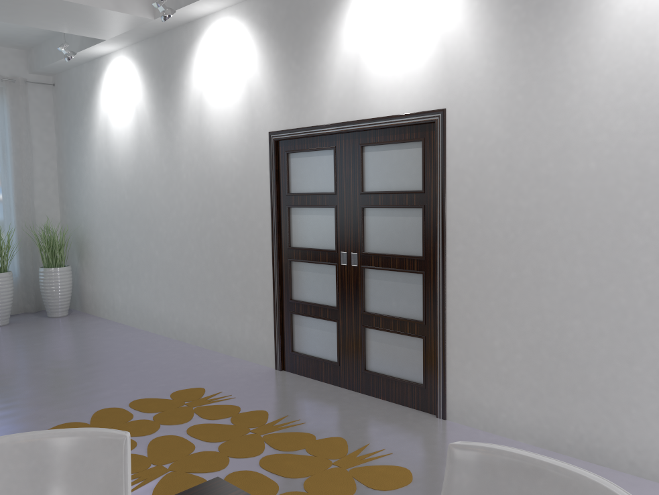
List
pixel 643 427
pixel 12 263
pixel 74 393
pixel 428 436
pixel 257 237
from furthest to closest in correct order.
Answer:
pixel 12 263
pixel 257 237
pixel 74 393
pixel 428 436
pixel 643 427

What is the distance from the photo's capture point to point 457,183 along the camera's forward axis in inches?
150

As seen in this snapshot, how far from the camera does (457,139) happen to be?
12.4ft

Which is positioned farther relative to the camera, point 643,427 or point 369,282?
point 369,282

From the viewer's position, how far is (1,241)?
772 cm

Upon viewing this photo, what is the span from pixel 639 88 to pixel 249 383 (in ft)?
11.4

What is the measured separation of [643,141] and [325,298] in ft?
8.45

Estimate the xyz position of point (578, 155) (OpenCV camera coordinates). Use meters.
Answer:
(1.36, -0.50, 3.26)

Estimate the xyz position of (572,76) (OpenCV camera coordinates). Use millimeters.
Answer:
(1326, -933, 3244)

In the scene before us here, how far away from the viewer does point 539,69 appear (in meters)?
3.37

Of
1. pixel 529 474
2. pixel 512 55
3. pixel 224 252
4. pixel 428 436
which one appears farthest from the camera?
pixel 224 252

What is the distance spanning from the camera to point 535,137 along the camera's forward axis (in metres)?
3.42

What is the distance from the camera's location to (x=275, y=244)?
508cm

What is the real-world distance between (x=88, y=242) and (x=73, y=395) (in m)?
3.52

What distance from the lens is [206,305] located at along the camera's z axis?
5.92 meters

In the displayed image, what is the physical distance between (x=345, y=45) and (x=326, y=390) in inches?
103

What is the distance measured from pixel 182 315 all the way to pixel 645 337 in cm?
450

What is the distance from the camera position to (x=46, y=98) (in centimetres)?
810

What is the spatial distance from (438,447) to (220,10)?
4.14 meters

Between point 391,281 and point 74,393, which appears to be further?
point 74,393

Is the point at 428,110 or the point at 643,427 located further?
the point at 428,110

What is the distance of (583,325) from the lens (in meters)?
3.31

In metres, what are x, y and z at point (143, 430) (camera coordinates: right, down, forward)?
(-1.22, 1.20, 3.90)
